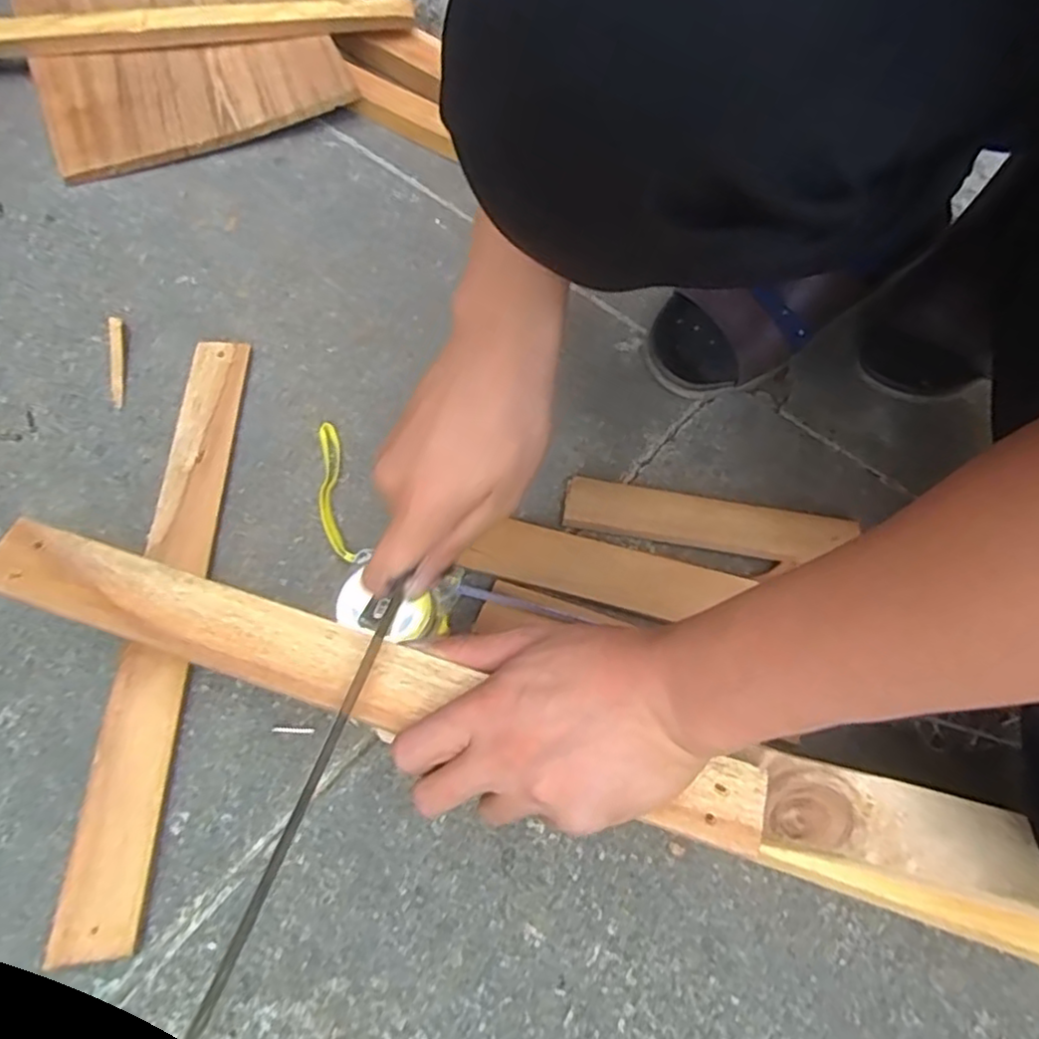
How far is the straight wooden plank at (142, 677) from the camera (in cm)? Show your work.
Edge pixels: (238, 344), (89, 965)
Physical size ≈ 40.5 cm
Size in pixels = √((238 − 89)² + (965 − 344)²) = 639 px
Focal length ≈ 670 px
Distance from the camera = focal length × physical size ÷ size in pixels = 670 × 40.5 ÷ 639 = 42.5 cm
